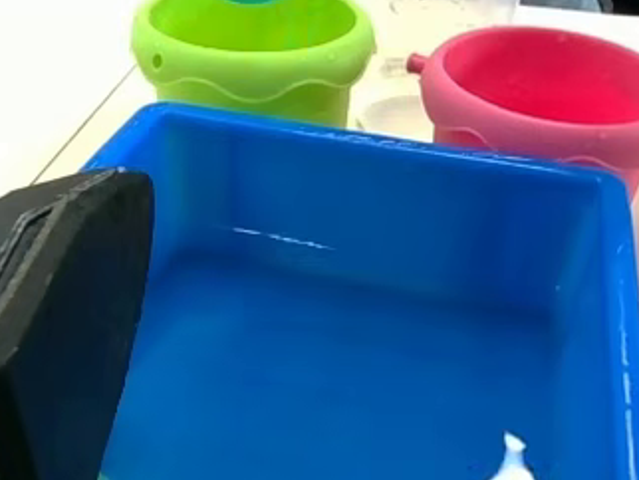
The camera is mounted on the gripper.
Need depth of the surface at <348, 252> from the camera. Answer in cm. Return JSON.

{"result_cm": 32.6}

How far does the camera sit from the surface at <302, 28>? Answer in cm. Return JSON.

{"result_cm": 40.0}

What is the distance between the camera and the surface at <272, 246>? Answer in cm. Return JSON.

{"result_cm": 33.5}

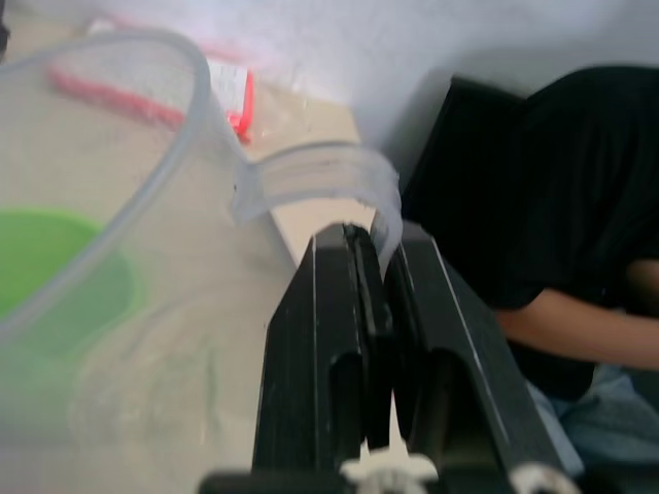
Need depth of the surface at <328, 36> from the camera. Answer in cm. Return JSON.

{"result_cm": 62.6}

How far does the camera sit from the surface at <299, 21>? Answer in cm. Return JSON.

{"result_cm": 60.2}

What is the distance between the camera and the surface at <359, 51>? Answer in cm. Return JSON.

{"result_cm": 65.4}

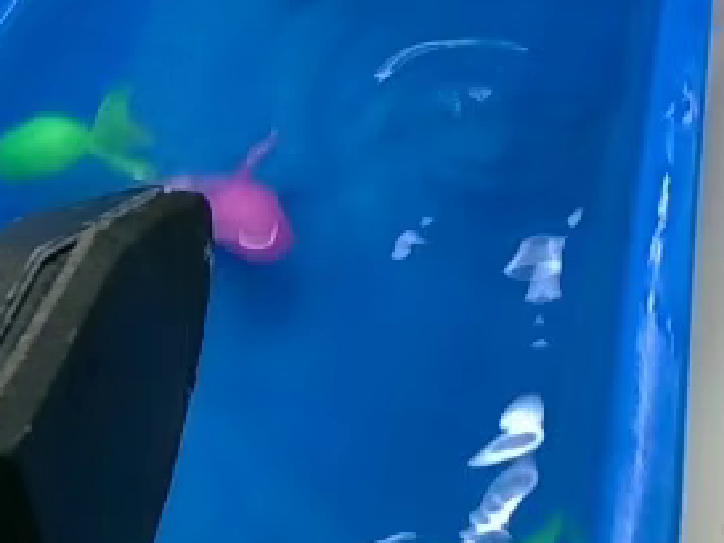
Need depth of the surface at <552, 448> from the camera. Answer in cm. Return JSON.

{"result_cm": 20.5}

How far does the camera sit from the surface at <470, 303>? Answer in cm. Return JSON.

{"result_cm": 22.8}

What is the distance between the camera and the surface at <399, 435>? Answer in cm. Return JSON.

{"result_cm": 20.9}

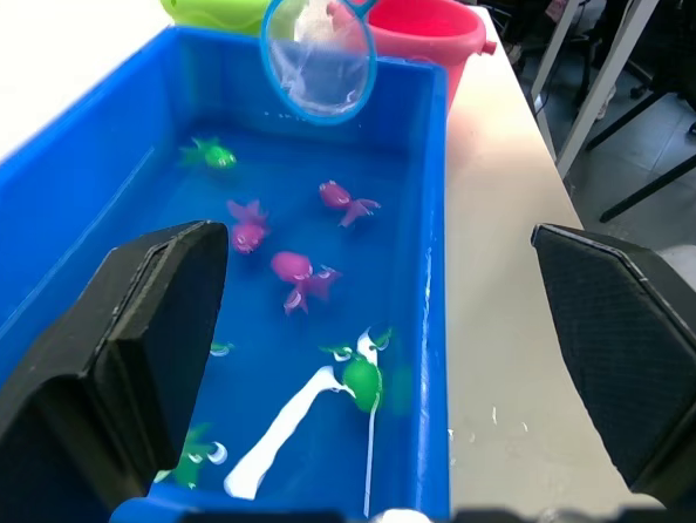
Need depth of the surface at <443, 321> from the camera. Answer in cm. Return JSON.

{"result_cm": 16.3}

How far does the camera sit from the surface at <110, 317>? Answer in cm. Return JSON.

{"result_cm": 5.9}

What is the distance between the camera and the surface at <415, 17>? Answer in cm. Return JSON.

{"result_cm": 37.1}

